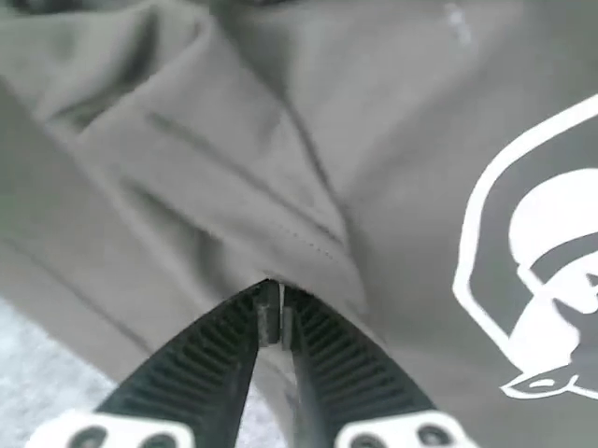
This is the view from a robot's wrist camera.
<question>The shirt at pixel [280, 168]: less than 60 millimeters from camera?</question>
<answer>No.</answer>
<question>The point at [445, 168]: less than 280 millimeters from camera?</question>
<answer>Yes.</answer>
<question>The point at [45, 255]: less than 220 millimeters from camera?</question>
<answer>Yes.</answer>
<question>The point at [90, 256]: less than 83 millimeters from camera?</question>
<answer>No.</answer>
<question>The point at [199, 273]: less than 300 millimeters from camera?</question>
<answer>Yes.</answer>
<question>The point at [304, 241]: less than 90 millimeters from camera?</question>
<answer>No.</answer>
